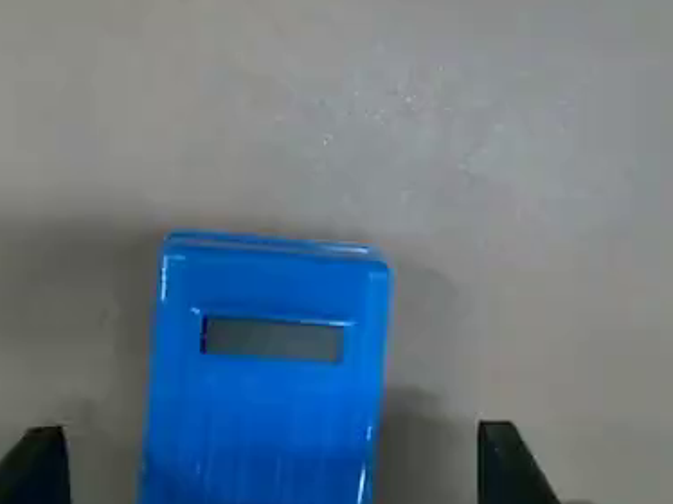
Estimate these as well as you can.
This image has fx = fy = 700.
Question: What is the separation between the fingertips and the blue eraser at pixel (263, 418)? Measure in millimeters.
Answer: Close to 6 mm.

